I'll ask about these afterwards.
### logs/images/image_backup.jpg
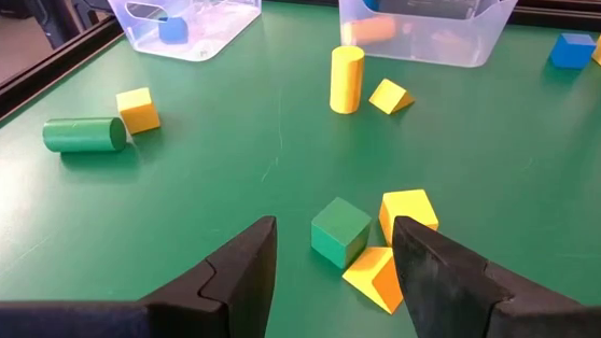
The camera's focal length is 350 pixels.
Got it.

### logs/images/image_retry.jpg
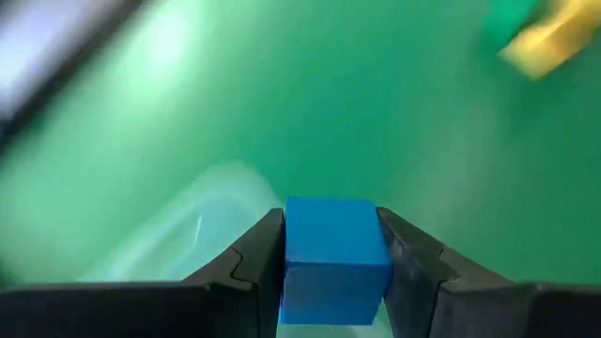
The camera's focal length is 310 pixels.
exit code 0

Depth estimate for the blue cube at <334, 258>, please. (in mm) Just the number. 85
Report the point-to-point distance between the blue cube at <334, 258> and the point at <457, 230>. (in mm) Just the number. 160
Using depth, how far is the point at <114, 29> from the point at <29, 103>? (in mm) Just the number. 124
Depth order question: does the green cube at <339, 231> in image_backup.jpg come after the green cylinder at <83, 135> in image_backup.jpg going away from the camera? nope
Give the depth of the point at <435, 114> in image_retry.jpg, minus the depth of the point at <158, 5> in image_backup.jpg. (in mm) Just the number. -158
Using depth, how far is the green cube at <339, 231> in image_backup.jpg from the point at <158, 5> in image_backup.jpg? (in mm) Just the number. 340
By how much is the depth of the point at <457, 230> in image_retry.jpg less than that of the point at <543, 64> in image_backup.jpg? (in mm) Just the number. 206
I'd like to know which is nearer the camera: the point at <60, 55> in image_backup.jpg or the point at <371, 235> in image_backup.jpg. point at <371, 235> in image_backup.jpg
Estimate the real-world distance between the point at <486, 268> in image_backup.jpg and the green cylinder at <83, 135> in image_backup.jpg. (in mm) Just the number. 343
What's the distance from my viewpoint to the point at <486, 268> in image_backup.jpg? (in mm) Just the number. 71
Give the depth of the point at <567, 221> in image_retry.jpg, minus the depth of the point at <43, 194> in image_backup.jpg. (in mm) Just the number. -101
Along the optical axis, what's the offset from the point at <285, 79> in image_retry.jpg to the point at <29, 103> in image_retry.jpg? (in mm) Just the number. 46
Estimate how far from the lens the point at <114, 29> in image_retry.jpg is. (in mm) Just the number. 348
